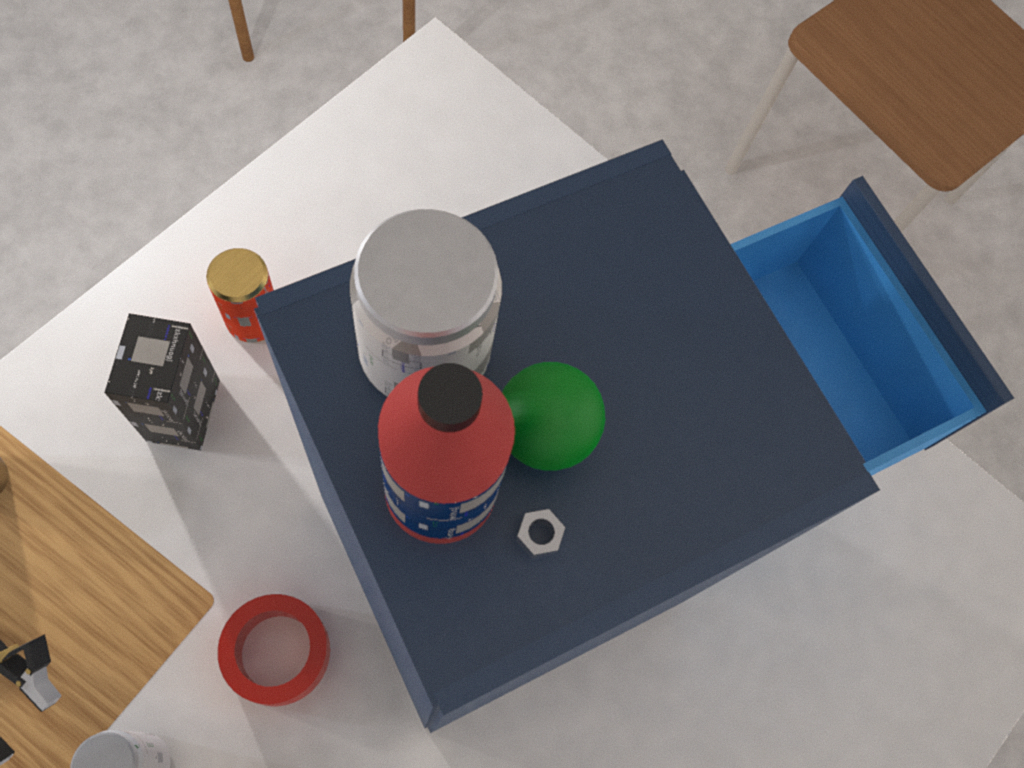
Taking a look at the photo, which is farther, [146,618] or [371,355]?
[146,618]

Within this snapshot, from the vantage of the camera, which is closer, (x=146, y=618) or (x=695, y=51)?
(x=146, y=618)

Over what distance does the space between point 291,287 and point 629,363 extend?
0.23 m

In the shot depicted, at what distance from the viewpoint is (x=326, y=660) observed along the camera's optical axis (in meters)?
1.04

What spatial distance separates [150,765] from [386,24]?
1914 mm

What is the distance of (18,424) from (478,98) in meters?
0.70

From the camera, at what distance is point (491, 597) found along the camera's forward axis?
600mm

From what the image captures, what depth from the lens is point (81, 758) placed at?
888 mm

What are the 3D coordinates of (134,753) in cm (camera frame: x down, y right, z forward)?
(33.4, -34.1, 89.6)

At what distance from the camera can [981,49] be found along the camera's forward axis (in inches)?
76.73

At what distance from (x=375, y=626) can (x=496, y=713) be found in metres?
0.16

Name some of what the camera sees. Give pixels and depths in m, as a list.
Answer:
- ball (554, 415): 0.575 m
- jar (424, 296): 0.541 m

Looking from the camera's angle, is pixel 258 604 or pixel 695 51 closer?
pixel 258 604

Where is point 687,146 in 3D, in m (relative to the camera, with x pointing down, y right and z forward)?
(-0.565, 0.417, 2.358)

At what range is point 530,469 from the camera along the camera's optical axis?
0.63 metres

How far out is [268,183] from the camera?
4.139ft

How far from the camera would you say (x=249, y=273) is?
3.553 feet

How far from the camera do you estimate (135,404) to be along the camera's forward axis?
3.276ft
